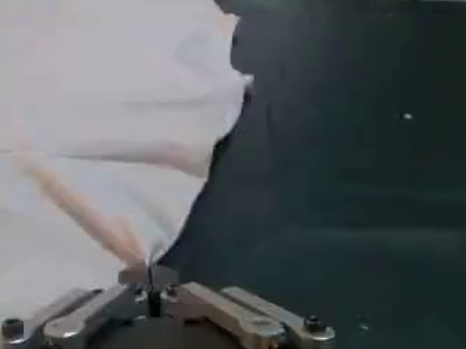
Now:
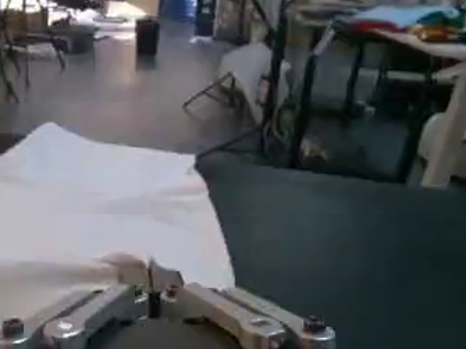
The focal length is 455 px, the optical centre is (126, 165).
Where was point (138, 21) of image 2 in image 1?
out of view
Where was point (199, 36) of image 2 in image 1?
out of view
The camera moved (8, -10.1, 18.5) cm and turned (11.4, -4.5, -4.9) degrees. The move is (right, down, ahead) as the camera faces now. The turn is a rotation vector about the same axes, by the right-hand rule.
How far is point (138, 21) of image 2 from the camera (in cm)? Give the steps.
Match in image 1: out of view, so can't triangulate
Depth ≈ 523.1 cm
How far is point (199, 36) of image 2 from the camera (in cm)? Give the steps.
Match in image 1: out of view, so can't triangulate
Depth ≈ 635.5 cm
